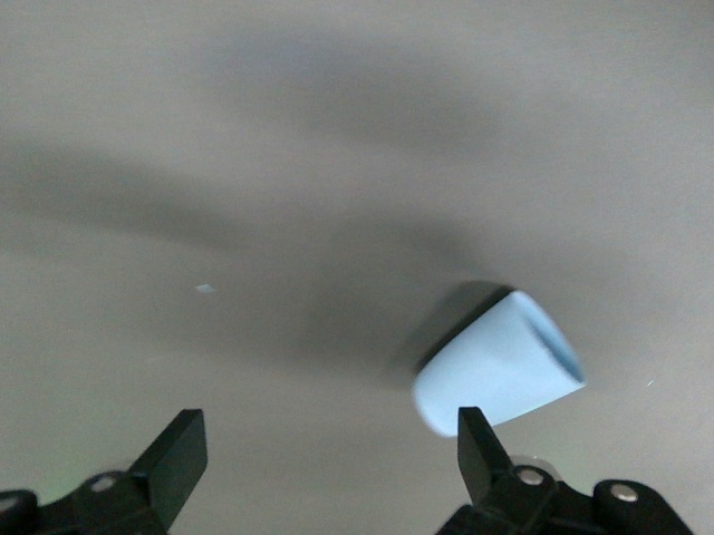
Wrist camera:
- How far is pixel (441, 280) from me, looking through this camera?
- Approx. 31.0 cm
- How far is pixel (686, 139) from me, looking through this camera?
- Approx. 27.2 cm
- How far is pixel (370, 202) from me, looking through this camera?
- Approx. 26.6 cm
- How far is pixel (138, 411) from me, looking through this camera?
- Approx. 34.1 cm
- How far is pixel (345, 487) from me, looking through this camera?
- Approx. 45.4 cm
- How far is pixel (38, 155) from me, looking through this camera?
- Approx. 22.1 cm
